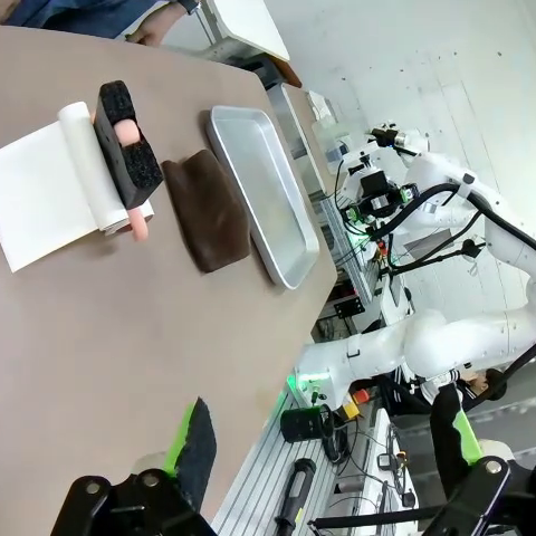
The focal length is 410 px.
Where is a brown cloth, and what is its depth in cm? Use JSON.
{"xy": [211, 212], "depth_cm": 55.7}
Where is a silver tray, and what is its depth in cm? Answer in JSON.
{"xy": [246, 142], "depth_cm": 79.8}
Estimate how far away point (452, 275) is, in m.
3.486
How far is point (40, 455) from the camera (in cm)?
25.4
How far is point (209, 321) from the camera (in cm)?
52.1
